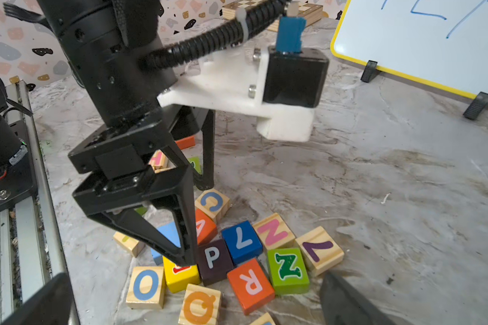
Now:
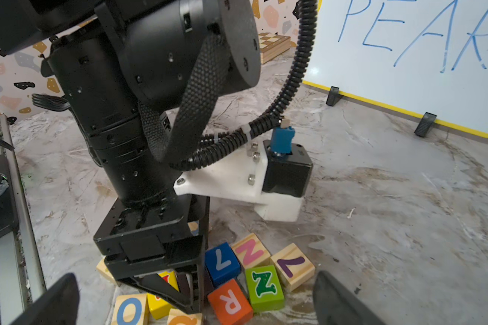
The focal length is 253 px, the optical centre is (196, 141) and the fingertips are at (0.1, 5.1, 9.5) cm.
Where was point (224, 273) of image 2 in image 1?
[244, 252]
